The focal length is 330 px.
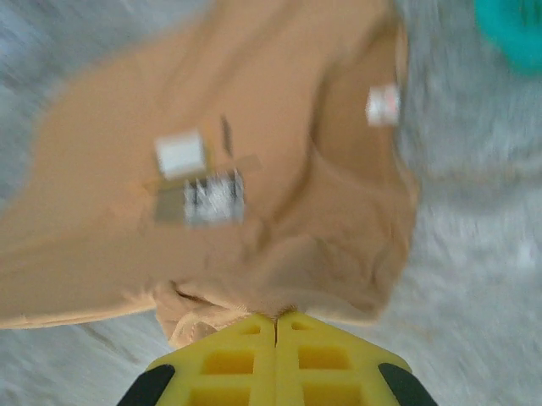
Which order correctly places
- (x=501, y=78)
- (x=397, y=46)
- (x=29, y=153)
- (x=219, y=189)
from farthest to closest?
(x=29, y=153)
(x=219, y=189)
(x=397, y=46)
(x=501, y=78)

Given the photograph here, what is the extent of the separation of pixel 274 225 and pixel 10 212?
1.572 feet

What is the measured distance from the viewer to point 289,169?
340 millimetres

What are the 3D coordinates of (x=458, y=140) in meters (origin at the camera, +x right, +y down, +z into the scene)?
(0.161, -0.054, 0.284)

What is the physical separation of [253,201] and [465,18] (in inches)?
10.31

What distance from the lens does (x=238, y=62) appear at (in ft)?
1.298

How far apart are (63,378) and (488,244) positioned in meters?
0.535

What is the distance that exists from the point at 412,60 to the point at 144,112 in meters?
0.342

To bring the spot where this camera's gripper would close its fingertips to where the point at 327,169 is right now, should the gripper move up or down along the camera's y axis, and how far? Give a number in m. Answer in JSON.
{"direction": "up", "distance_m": 0.069}

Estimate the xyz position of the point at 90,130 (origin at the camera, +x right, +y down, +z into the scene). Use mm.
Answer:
(-278, -111, 501)

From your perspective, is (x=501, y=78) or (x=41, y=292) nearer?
(x=501, y=78)

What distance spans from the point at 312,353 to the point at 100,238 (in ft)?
1.430

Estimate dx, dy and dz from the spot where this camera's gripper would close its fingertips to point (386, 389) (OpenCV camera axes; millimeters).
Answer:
(18, -4, -38)

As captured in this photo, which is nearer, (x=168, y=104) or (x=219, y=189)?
(x=219, y=189)

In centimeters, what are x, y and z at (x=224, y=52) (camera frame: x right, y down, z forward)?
(-5.8, -18.6, 40.7)

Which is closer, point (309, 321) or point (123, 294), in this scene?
point (309, 321)

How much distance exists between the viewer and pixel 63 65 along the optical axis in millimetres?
561

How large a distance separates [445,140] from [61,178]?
530 mm

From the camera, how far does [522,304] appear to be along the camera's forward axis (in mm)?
249

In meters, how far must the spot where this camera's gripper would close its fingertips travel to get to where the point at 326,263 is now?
0.201

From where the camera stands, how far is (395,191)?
29.6 centimetres

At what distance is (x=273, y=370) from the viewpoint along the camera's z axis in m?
0.063

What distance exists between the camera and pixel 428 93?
300 millimetres

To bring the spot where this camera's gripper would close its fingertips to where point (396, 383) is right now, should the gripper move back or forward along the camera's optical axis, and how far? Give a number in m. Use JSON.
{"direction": "back", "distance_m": 0.036}

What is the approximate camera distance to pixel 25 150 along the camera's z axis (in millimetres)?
572

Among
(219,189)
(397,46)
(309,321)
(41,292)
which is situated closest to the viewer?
(309,321)

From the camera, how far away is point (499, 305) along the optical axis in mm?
255
